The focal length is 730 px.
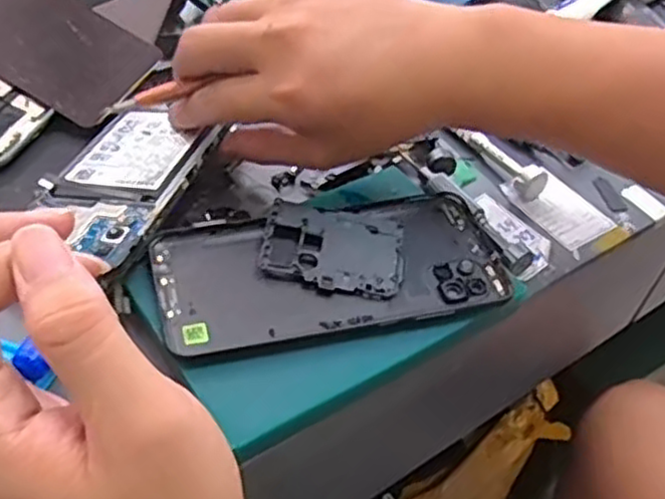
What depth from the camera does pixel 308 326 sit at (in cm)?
32.5

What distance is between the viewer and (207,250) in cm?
34.8

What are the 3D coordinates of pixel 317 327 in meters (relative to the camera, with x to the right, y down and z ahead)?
(-0.007, 0.035, 0.325)

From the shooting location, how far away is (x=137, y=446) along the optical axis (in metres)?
0.199

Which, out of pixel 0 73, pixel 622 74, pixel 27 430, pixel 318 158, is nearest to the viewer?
pixel 27 430

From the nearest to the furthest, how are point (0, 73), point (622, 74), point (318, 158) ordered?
point (622, 74), point (318, 158), point (0, 73)

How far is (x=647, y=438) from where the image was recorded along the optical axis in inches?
22.38

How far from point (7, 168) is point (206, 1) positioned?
17.7 cm

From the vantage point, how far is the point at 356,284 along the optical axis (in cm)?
34.1

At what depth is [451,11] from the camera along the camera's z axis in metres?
0.345

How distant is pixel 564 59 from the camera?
1.109 feet

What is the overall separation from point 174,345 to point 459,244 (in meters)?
0.150

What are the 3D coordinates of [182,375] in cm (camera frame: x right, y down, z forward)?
(-6.2, 5.2, 30.0)

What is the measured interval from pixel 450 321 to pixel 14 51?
0.996 ft

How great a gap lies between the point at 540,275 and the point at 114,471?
0.848ft

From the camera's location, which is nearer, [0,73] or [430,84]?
[430,84]

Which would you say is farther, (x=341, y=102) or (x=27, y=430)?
(x=341, y=102)

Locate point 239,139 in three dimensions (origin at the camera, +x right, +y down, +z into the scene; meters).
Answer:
(-0.049, -0.059, 0.388)

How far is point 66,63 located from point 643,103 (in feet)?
1.045

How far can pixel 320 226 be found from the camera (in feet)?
1.177

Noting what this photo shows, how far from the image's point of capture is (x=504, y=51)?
0.341 meters
